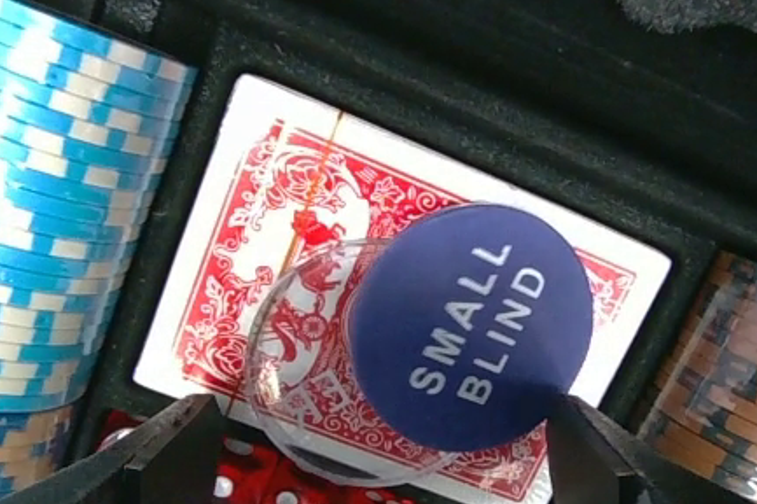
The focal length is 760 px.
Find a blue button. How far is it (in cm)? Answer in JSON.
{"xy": [472, 301], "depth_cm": 14.1}
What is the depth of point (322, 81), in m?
0.137
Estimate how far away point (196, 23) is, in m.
0.134
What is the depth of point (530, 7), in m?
0.121
